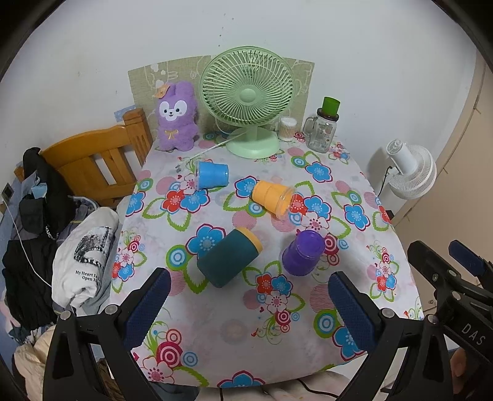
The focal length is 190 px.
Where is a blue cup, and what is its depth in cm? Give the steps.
Position in the image: (213, 175)
Opposite edges: (212, 162), (212, 188)
Apparent size = 188 - 162 = 26 px
Actual size: about 6.1 cm
Depth = focal length * actual size / apparent size = 190 * 6.1 / 26 = 44.6 cm
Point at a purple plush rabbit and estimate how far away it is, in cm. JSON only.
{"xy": [177, 117], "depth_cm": 47.6}
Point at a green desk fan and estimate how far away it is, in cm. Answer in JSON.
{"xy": [250, 102], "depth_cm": 36.0}
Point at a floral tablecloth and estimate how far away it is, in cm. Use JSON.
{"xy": [222, 333], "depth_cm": 27.7}
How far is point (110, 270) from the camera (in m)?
0.454
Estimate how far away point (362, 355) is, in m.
0.240
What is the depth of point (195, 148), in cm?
56.6
